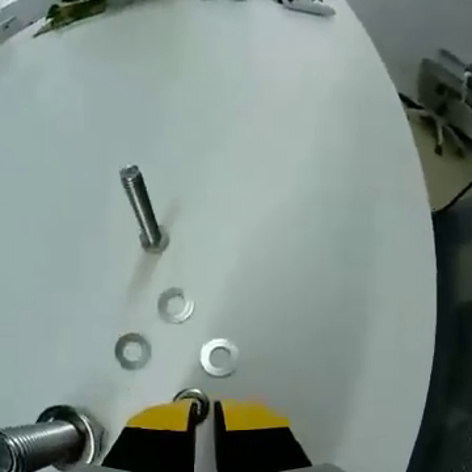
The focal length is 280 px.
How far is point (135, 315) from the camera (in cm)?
14.9
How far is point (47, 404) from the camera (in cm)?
13.0
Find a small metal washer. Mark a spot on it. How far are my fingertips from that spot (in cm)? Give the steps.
Where the fingertips would meet: at (197, 384), depth: about 12.4 cm
Small metal washer: at (219, 344), depth: about 14.2 cm
Forward = object depth - fingertip depth = 14.2 - 12.4 = 1.8 cm
Right of the fingertips: about 1.1 cm
Down from the fingertips: about -1.6 cm
Straight-line distance = sqrt(forward^2 + right^2 + down^2) = sqrt(1.8^2 + 1.1^2 + (-1.6)^2) = 2.6 cm
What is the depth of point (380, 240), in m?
0.16
